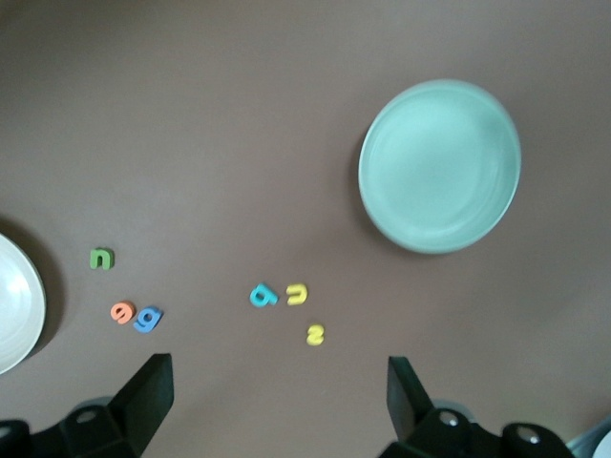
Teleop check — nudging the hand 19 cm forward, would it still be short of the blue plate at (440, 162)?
Yes
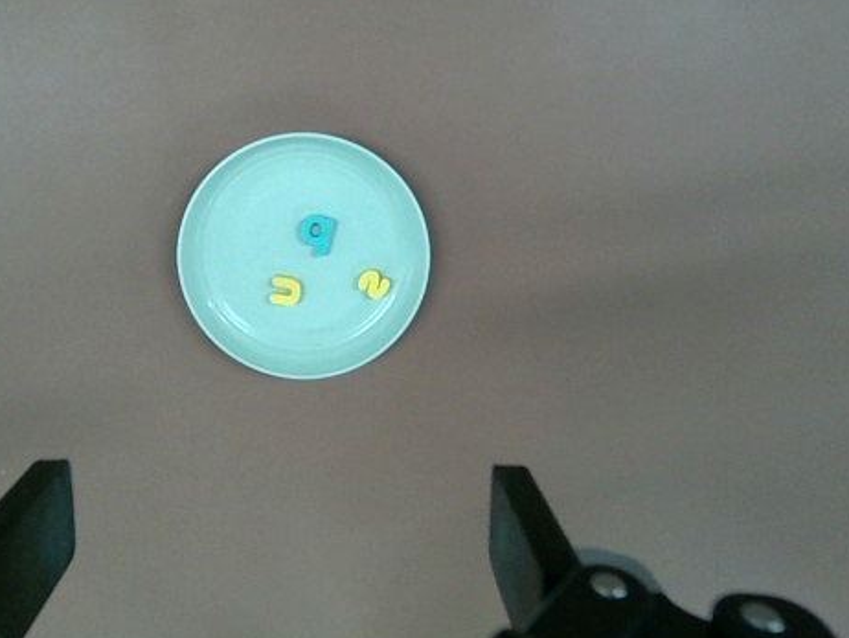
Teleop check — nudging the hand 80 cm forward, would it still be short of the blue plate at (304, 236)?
No
